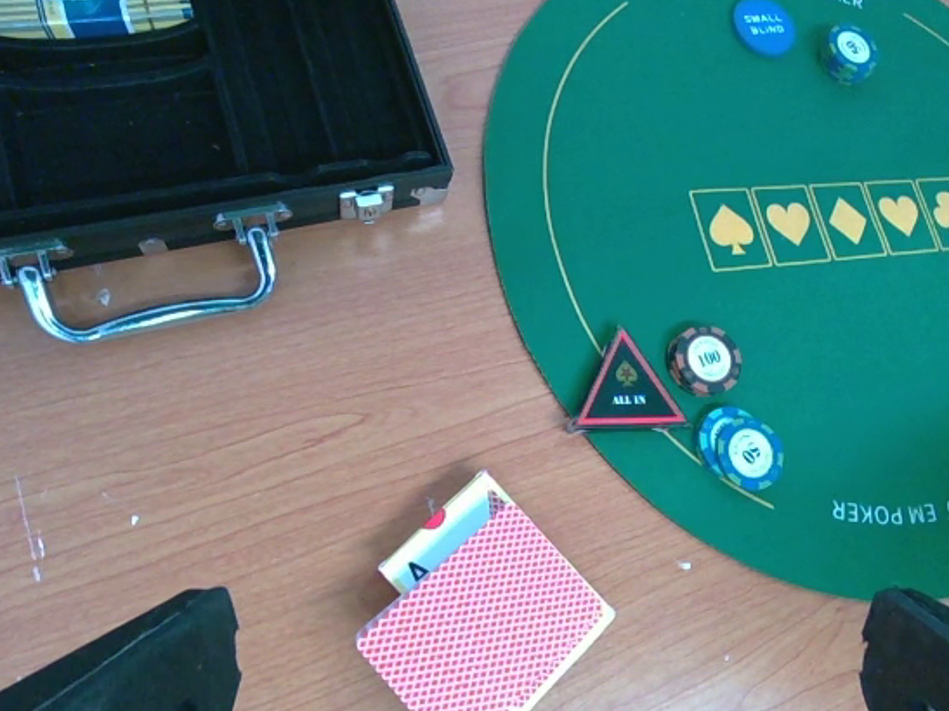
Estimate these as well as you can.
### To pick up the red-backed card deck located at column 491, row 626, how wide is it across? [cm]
8.8

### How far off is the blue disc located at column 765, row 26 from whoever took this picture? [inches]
18.7

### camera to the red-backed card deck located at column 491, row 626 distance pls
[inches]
11.4

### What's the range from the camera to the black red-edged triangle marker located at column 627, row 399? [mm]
358

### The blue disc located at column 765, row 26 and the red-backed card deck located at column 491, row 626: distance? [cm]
43.9

